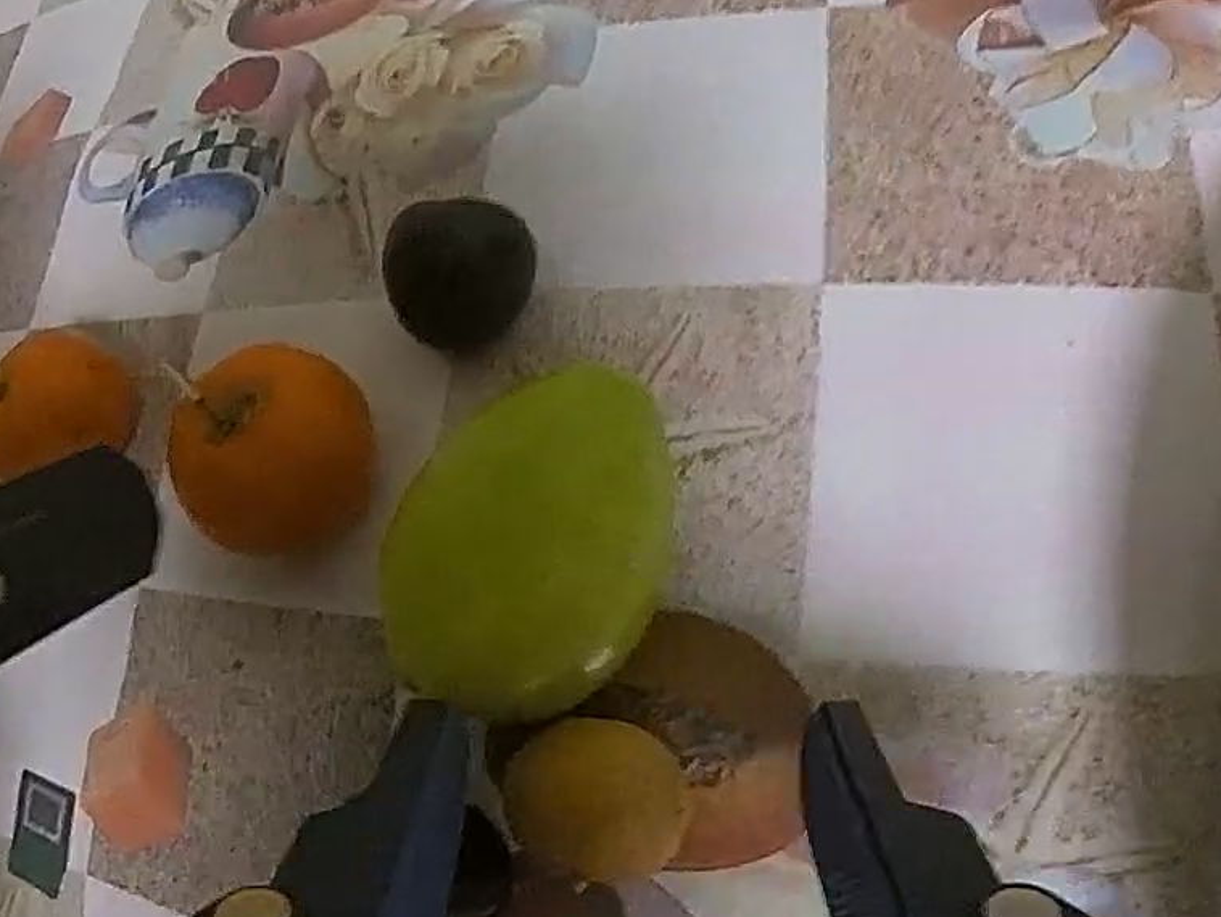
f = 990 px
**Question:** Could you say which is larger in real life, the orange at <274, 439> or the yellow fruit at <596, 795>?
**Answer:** orange

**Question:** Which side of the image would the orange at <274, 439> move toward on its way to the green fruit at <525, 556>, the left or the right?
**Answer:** right

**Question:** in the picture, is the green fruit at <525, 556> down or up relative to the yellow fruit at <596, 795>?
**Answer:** up

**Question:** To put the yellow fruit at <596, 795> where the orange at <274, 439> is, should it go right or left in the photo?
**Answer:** left

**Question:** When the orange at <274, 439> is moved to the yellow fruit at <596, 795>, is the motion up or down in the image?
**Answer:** down

